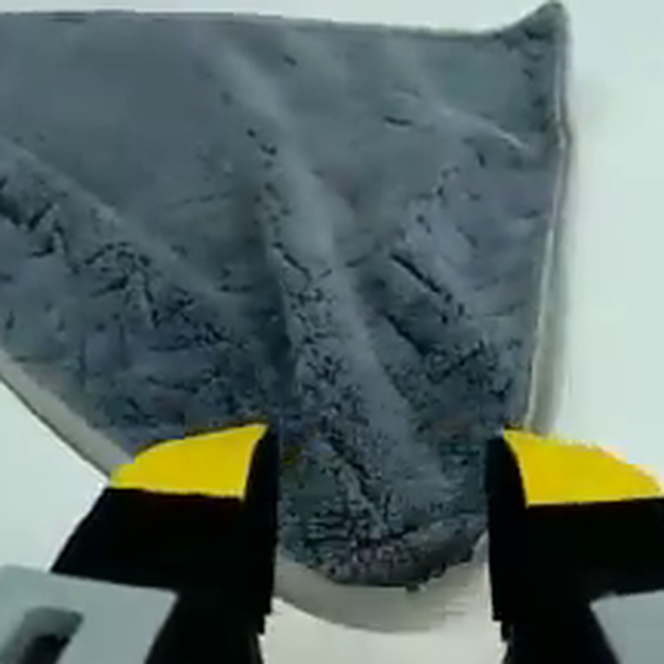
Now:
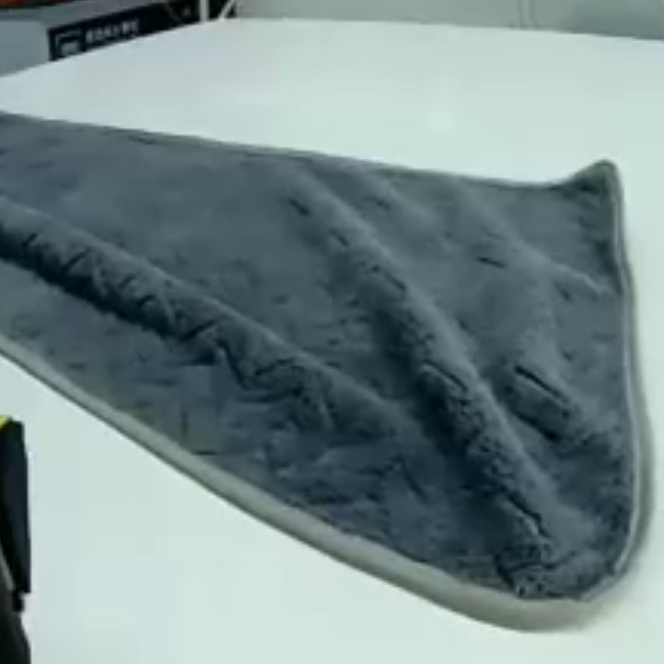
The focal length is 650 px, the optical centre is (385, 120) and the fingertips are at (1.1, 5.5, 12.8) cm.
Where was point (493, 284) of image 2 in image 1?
[389, 146]
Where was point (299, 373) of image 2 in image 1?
[126, 260]
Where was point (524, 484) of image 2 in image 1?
[352, 419]
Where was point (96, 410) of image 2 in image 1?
out of view
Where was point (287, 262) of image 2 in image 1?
[168, 134]
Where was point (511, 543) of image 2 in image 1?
[319, 505]
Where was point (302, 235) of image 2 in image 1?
[194, 102]
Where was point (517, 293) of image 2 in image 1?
[416, 156]
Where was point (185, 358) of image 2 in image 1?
[31, 248]
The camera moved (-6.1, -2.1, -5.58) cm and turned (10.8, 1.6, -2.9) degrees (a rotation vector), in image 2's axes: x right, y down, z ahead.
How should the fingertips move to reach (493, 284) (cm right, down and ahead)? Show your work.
In image 1: (389, 146)
Lens distortion: small
With the camera's turn undone = (389, 146) rotated by (-10.8, -1.6, 2.9) degrees = (366, 271)
Disparity in x = 366 - 493 = -127 px
Pixels from centre = 366 - 385 = -19 px
Depth = (focal length · move right - pixels from centre · move ahead) / disparity = (650 · (-6.1) - (-19) · (-5.58)) / (-127) = (-3965 - 106.02) / (-127) = -4071.02 / (-127) = 32.1 cm
Right of the camera ≈ 5.5 cm
Down from the camera ≈ 8.3 cm
From the fingertips = (right, down, depth) - fingertips = (5.5, 8.3, 32.1) - (1.1, 5.5, 12.8) = (4.4, 2.8, 19.3) cm
Between the fingers? no
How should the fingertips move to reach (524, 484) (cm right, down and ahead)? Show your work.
In image 1: (352, 419)
Lens distortion: too large to triangulate
Depth by eye ≈ 18.8 cm
Right of the camera ≈ 4.6 cm
Down from the camera ≈ 12.1 cm
From the fingertips = (right, down, depth) - fingertips = (4.6, 12.1, 18.8) - (1.1, 5.5, 12.8) = (3.5, 6.6, 6.0) cm
Between the fingers? no
